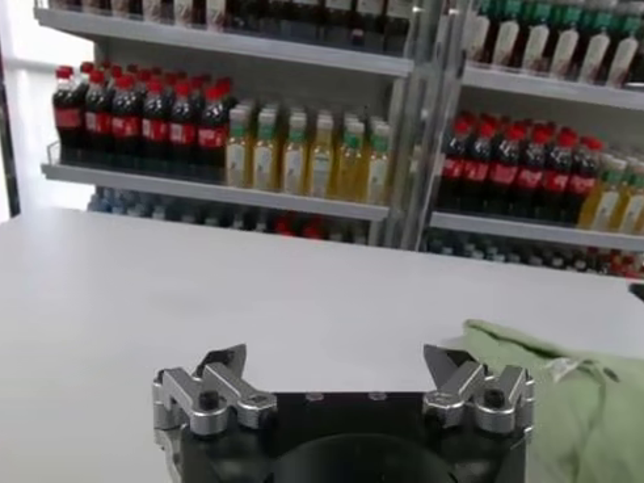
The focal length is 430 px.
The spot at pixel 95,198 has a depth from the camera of 51.3 inches.
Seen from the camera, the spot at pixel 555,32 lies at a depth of 41.9 inches.
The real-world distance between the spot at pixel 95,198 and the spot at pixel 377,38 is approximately 37.0 inches.
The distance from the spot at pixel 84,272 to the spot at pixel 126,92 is 28.5 inches.
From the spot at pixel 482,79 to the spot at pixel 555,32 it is 8.8 inches.
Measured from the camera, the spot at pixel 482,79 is 41.3 inches away.
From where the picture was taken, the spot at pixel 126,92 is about 41.4 inches away.
